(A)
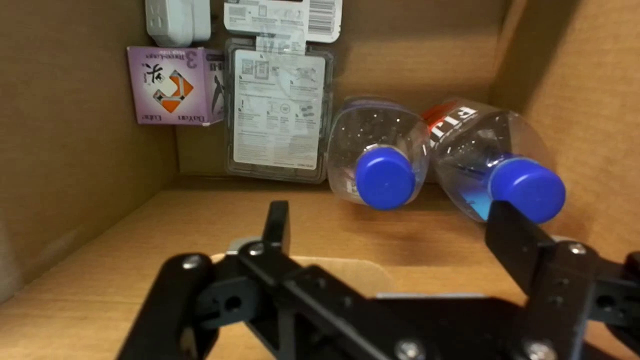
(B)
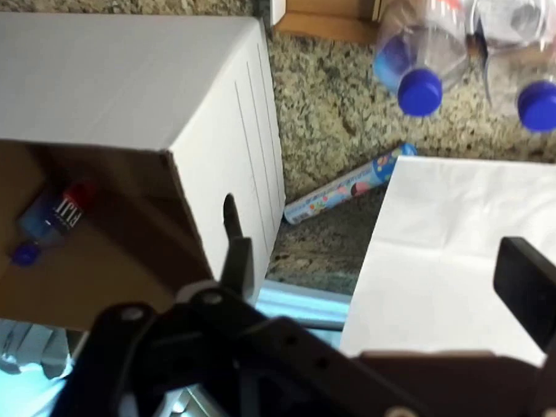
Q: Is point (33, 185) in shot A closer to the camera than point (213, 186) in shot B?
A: Yes
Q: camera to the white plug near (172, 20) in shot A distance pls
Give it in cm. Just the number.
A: 28.3
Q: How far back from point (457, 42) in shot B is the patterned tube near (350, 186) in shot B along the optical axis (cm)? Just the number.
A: 29.2
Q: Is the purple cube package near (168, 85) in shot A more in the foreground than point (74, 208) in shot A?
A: No
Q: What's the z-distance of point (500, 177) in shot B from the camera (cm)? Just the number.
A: 50.0
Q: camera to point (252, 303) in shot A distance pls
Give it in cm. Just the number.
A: 11.6
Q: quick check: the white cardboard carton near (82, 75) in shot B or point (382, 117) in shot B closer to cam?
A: white cardboard carton near (82, 75) in shot B
